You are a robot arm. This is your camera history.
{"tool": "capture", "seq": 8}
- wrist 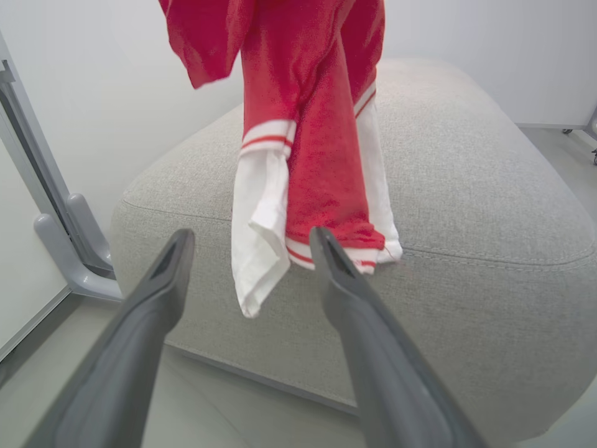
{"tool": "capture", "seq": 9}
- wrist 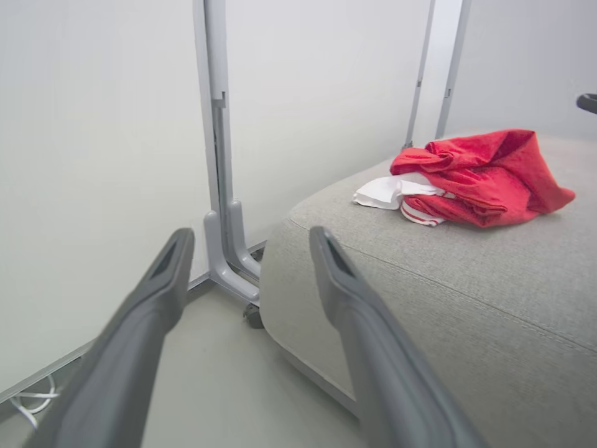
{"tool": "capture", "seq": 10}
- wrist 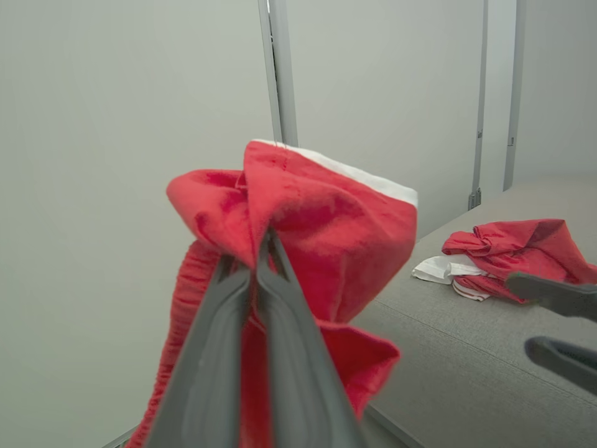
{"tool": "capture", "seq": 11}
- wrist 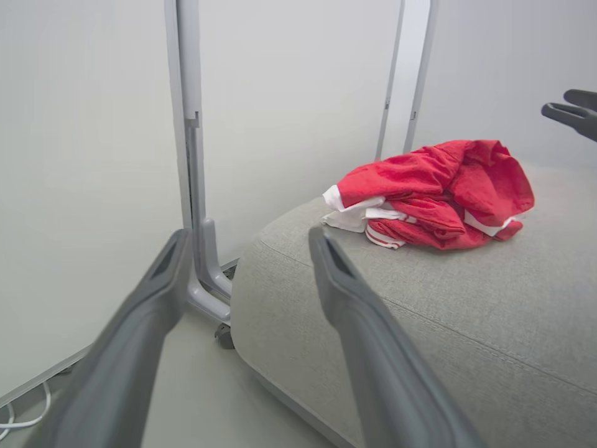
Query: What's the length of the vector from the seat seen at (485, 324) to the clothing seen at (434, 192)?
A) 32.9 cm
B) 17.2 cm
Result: B)
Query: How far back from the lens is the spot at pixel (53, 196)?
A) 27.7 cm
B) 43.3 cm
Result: B)
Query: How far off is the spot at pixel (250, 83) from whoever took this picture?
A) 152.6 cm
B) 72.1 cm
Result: B)
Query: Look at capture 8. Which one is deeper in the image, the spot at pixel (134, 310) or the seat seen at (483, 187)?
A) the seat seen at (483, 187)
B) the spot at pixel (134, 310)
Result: A)
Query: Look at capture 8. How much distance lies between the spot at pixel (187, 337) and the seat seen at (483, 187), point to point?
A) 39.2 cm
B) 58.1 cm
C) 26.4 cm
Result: A)
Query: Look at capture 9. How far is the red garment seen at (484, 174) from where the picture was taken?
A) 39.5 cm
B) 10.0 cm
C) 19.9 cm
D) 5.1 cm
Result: A)
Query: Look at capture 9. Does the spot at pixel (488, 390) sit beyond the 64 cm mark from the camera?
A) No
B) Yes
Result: A)
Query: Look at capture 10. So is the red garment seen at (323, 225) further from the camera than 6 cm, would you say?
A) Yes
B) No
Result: A)
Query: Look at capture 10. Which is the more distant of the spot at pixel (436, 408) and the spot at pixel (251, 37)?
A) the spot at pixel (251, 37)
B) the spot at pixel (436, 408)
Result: A)
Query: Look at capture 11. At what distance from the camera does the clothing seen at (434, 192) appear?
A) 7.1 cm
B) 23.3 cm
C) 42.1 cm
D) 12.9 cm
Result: C)
